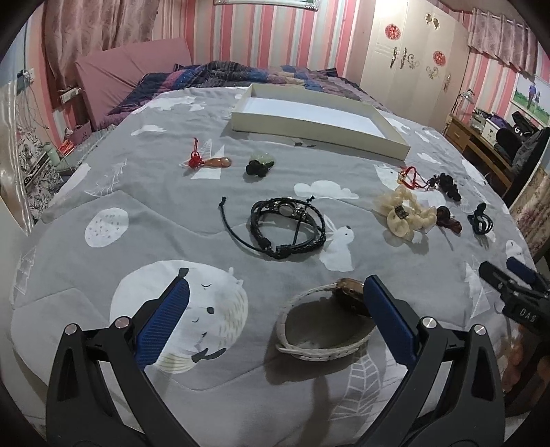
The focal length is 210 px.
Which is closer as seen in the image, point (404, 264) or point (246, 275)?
point (246, 275)

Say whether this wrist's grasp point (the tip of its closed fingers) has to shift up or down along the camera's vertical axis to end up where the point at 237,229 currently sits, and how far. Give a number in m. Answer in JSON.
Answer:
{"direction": "up", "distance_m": 0.025}

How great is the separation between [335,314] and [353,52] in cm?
315.7

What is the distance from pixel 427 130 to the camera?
1.870 ft

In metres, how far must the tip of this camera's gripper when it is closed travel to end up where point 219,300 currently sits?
0.054

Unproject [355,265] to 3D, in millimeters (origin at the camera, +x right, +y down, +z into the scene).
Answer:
(76, 43, 186)

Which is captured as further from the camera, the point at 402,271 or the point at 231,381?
the point at 402,271

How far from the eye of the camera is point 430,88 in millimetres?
1858

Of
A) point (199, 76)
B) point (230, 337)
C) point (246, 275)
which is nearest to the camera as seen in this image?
point (230, 337)

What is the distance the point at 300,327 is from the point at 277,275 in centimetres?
4.8

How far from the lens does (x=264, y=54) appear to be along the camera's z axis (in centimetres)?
225.8

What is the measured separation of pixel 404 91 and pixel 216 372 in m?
3.069

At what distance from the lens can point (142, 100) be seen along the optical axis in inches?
44.23

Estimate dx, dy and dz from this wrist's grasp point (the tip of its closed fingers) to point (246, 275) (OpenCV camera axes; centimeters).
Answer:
(-2.3, 1.1, 3.8)

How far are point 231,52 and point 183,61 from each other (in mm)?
679

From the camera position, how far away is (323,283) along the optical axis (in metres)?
0.171

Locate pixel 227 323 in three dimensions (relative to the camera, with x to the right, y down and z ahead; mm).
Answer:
(-34, 76, 140)

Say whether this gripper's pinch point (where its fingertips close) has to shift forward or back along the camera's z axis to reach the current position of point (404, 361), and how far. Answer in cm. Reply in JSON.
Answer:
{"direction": "back", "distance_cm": 7.3}

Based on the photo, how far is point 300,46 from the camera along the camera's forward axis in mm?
2161

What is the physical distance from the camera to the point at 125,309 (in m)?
0.130

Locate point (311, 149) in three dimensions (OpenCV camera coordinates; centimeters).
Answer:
(5.7, -10.9, 31.8)

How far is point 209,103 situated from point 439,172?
546 mm

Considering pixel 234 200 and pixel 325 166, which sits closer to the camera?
pixel 234 200

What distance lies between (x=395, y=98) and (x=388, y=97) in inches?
3.98

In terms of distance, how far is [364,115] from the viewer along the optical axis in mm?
491

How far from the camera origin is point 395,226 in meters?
0.213

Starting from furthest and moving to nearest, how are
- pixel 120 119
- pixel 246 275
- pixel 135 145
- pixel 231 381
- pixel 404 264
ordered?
pixel 120 119 → pixel 135 145 → pixel 404 264 → pixel 246 275 → pixel 231 381
